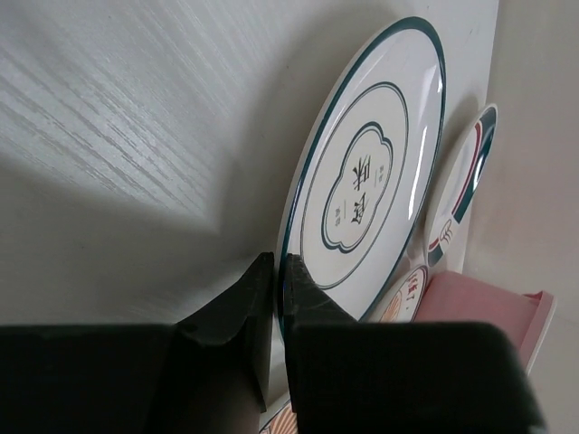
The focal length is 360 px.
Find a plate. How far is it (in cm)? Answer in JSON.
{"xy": [455, 189], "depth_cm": 40.3}
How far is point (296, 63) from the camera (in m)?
0.123
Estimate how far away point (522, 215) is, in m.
0.577
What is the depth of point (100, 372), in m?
0.031
